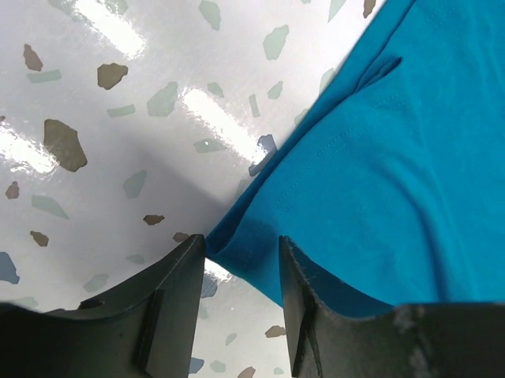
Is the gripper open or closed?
Partly open
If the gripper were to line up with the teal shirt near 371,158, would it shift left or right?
right
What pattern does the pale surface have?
It has a terrazzo-like pattern of scattered brown, grey and greenish chips.
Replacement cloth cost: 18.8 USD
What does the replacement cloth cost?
18.8 USD
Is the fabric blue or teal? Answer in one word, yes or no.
Yes
